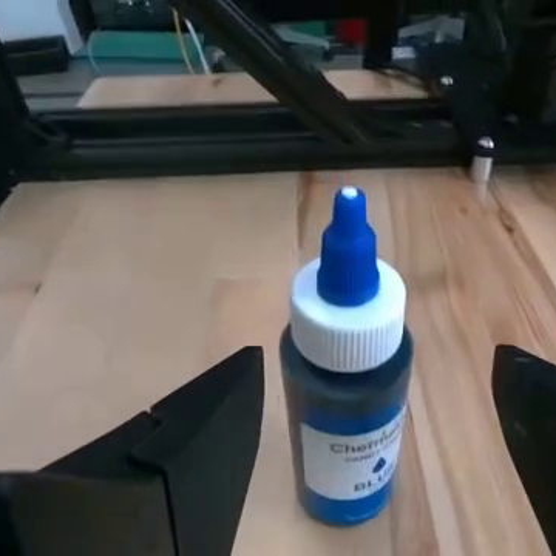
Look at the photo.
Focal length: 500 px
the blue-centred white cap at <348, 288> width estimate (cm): 2.5
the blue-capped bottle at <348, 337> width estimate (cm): 3.2
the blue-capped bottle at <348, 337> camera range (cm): 10.9
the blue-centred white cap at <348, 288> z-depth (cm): 10.8
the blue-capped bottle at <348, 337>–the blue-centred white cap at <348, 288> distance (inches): 0.4
